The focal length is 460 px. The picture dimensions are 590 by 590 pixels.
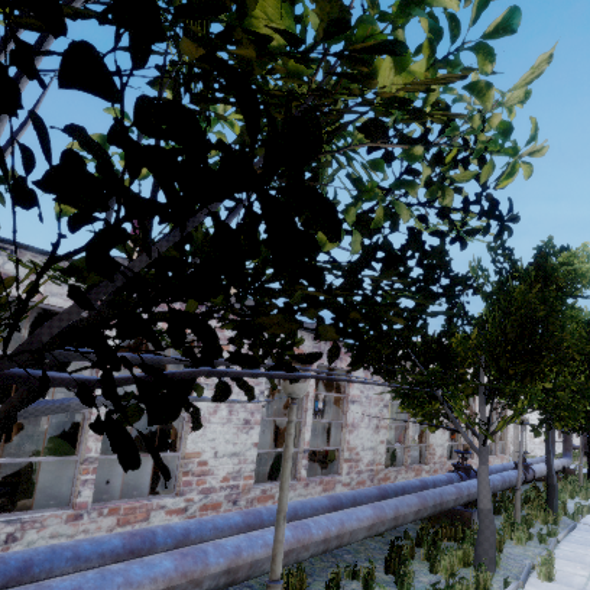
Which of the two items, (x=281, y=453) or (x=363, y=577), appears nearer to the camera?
(x=363, y=577)

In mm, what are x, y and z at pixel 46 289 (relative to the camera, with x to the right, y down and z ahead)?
(-3747, -18, 7611)

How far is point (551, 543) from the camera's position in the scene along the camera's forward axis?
10.8m

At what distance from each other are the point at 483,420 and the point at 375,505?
3.19 meters

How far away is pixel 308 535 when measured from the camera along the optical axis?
22.2ft

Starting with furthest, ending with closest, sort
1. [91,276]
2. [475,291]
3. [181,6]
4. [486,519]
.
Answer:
1. [475,291]
2. [486,519]
3. [91,276]
4. [181,6]

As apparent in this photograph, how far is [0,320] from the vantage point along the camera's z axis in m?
3.94

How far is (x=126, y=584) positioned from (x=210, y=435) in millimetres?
5077

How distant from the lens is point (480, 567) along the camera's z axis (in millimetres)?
8047

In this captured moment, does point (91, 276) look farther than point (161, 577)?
No

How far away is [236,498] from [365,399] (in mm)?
5703

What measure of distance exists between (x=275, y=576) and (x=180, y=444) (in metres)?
5.26

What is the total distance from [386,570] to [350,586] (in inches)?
39.8

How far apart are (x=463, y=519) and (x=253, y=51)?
13.9 meters

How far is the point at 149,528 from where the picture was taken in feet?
20.4

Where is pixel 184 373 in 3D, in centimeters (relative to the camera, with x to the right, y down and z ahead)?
(-44, 33, 193)

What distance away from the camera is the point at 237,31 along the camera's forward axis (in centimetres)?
233

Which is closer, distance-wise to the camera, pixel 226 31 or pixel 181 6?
pixel 181 6

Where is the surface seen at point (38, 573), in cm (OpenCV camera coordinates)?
(-268, 296, 497)

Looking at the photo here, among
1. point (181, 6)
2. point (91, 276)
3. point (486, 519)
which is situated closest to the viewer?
point (181, 6)

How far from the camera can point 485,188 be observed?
3.71 meters

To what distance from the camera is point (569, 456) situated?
1025 inches

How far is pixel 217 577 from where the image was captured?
17.7 ft
